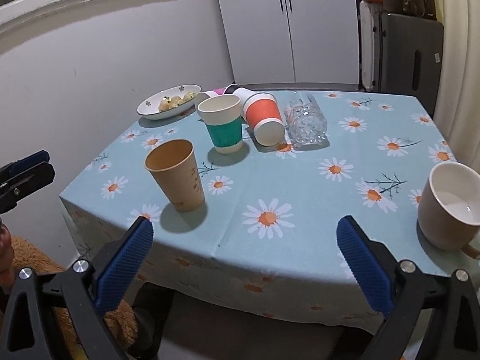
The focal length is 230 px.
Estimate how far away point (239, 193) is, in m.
0.333
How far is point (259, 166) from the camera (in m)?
0.377
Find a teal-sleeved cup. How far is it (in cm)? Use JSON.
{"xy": [220, 111], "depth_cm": 36.0}
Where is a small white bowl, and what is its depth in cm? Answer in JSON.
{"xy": [154, 100], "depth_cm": 70.5}
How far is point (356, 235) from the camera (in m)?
0.087
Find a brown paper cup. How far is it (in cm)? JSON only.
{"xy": [185, 189], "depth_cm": 29.4}
